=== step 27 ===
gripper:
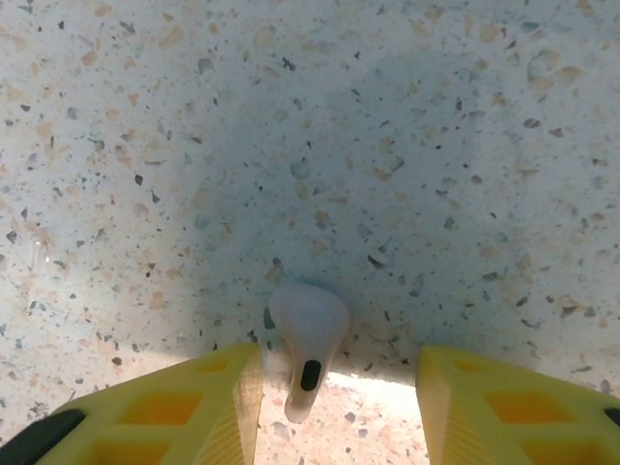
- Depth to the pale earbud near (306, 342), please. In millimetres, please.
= 85
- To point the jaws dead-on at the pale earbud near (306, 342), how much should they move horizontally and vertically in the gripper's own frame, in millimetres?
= left: 7 and up: 10
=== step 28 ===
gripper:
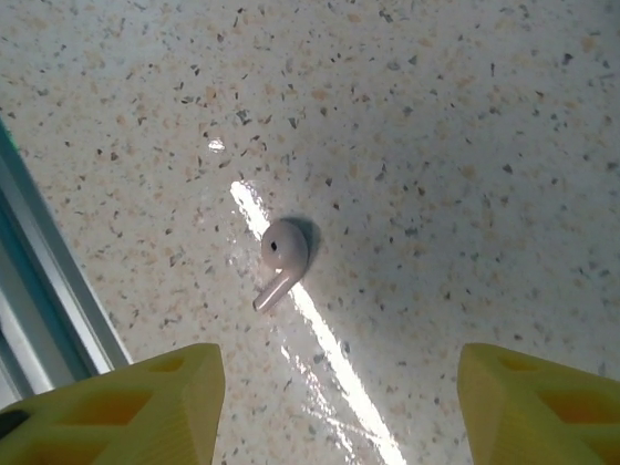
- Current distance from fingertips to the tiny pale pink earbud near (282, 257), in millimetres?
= 54
